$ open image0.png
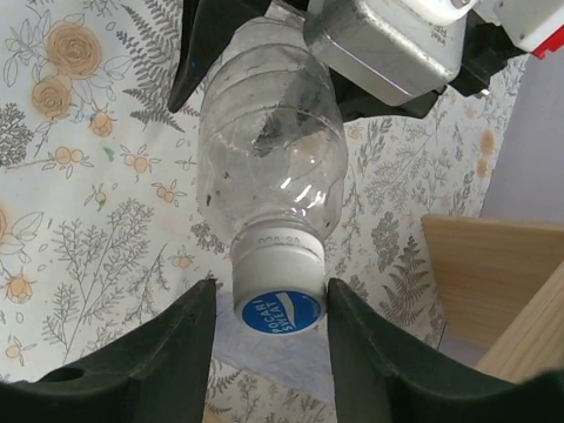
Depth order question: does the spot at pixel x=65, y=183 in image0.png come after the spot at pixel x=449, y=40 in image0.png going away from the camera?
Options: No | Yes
Yes

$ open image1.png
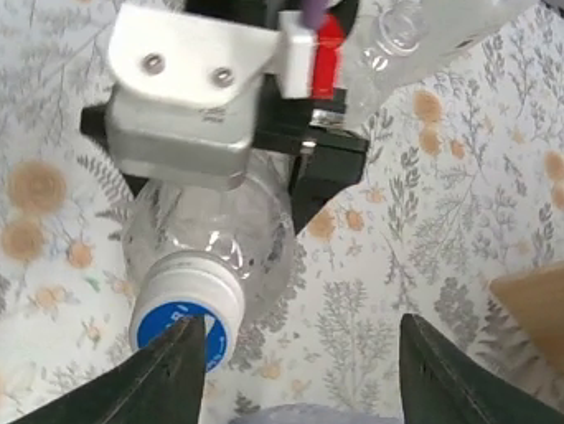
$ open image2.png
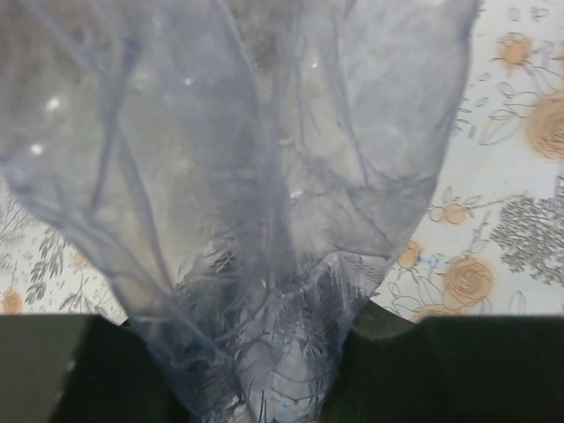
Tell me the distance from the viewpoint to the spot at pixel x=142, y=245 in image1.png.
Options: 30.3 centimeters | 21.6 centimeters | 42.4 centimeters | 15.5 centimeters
21.6 centimeters

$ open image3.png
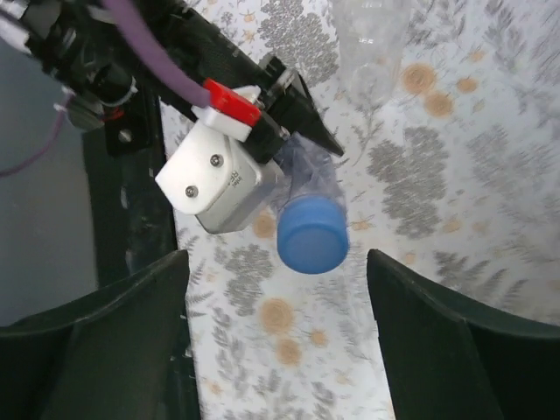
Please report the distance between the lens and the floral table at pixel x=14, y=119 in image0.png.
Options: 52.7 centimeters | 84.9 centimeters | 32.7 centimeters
32.7 centimeters

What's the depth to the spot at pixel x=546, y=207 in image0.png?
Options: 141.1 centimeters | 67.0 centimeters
67.0 centimeters

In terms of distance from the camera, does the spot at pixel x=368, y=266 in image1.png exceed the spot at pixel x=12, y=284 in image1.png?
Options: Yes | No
Yes

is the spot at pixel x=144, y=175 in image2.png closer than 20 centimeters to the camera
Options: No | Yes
No

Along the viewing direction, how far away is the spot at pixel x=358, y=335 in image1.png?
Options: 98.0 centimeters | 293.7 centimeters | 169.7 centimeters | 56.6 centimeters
56.6 centimeters

